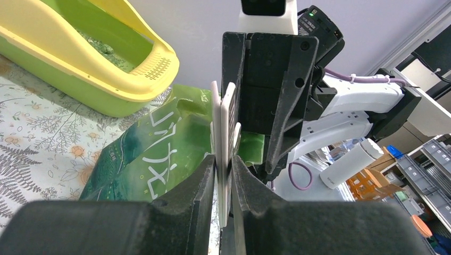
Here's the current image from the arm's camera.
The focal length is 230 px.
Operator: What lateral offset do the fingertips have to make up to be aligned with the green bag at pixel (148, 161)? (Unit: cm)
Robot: 7.3 centimeters to the left
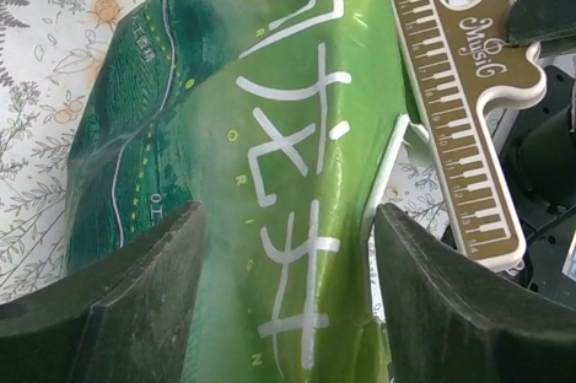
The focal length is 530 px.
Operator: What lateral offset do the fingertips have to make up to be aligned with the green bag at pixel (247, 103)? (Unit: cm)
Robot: 1.4 centimeters to the left
